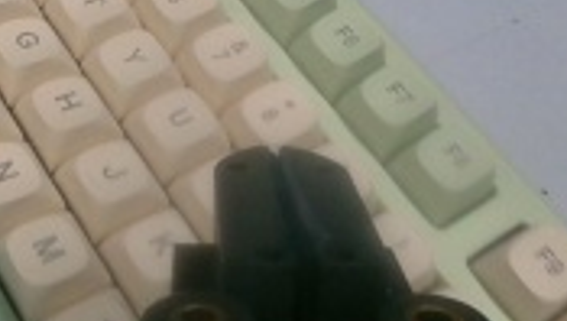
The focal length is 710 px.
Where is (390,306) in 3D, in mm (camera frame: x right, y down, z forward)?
(11, 16, 77)

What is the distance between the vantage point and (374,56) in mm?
166

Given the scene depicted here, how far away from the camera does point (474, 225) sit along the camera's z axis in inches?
6.20

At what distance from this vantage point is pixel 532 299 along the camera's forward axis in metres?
0.14

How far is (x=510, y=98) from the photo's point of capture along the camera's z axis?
23.1cm

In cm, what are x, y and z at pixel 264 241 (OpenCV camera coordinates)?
(-0.3, 1.0, 8.6)

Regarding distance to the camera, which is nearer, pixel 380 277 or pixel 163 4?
pixel 380 277

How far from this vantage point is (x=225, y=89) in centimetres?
15.5

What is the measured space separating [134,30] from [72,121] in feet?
0.10

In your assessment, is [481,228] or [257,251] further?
[481,228]

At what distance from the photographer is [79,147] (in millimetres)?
141

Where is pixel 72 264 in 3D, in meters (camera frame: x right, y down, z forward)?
(-0.039, 0.019, 0.125)

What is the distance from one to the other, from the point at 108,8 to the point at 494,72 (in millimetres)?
132

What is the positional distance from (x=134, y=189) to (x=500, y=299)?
3.04 inches

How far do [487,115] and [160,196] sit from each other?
0.12 m

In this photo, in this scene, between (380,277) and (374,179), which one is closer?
(380,277)

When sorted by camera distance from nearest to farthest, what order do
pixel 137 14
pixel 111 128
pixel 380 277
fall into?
pixel 380 277
pixel 111 128
pixel 137 14

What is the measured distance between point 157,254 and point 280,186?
0.138 feet

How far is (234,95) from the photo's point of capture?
0.16m

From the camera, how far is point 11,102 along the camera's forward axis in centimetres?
14.7

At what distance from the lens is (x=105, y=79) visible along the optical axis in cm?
15.3

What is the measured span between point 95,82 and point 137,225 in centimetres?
4.0

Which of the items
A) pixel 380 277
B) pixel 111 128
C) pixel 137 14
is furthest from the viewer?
pixel 137 14
